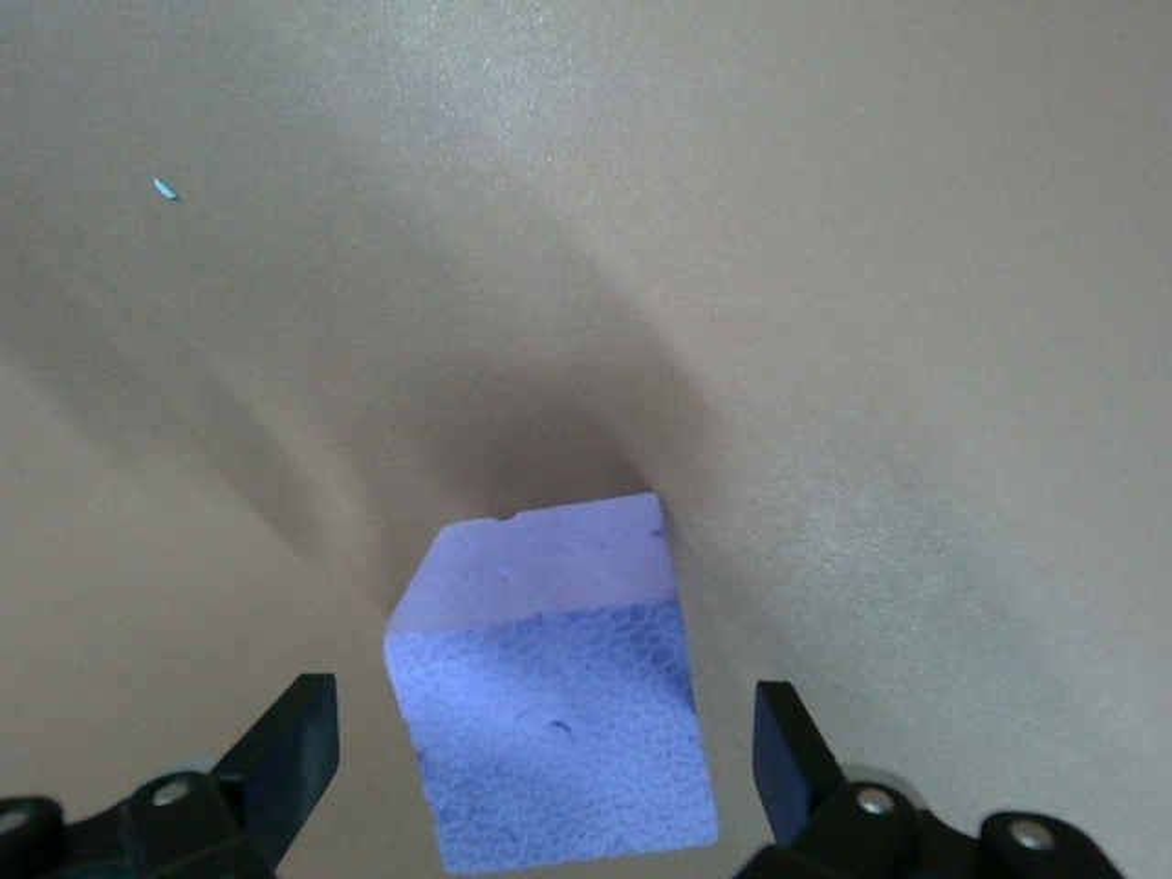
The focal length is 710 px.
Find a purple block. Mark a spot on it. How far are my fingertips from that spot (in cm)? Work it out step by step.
Where the fingertips would meet: pixel (547, 715), depth ≈ 16.4 cm
Purple block: pixel (539, 651), depth ≈ 13.7 cm
Ahead = object depth - fingertip depth = 13.7 - 16.4 = -2.7 cm
Right of the fingertips ≈ 0.0 cm
Down from the fingertips ≈ -2.3 cm
Straight-line distance = √(ahead² + right² + down²) = √((-2.7)² + 0.0² + (-2.3)²) = 3.5 cm
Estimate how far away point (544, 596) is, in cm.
14.4
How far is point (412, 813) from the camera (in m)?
0.219
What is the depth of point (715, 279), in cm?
17.6
